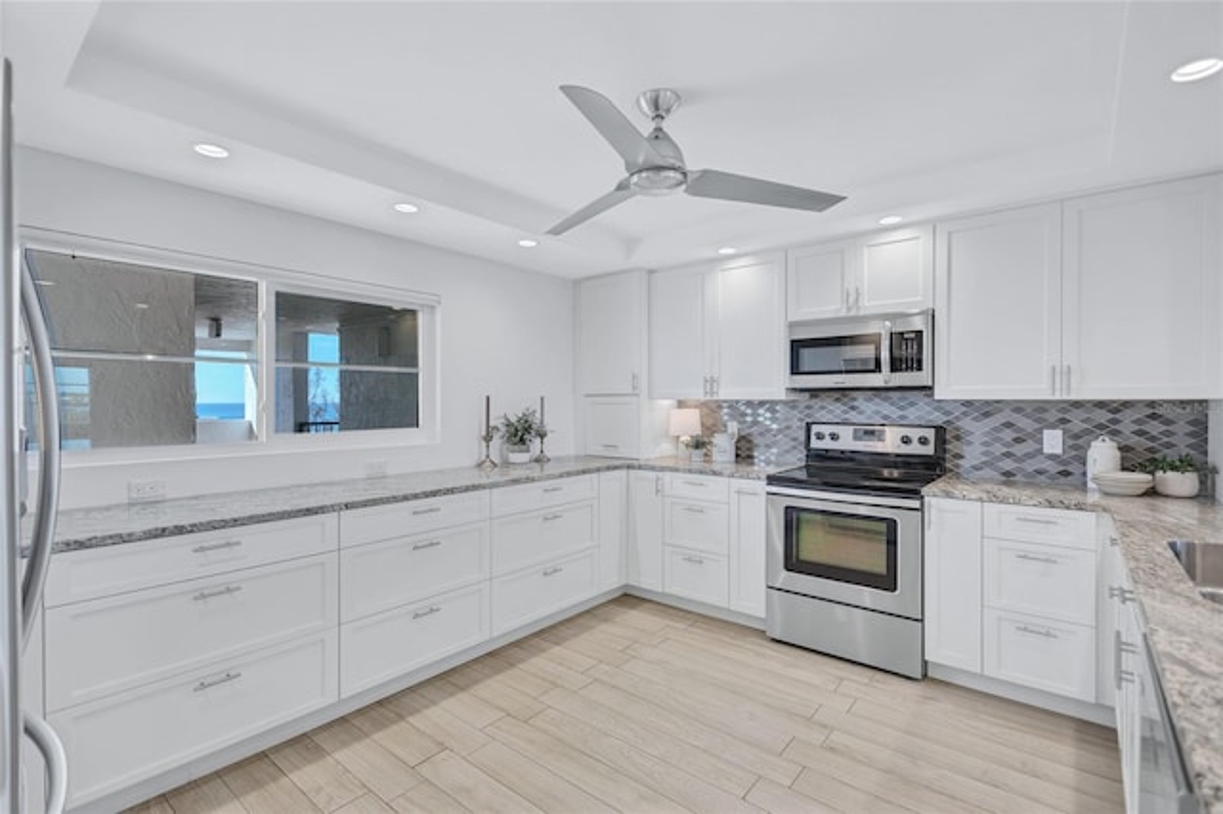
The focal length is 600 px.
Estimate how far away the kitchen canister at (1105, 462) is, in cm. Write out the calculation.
Edges: (1094, 439), (1096, 489)
Real size ~ 23.6 cm
Apparent size = sqrt((1096 - 1094)**2 + (489 - 439)**2) = 50 px
Distance from the camera = focal length * real size / apparent size = 600 * 23.6 / 50 = 283.2 cm
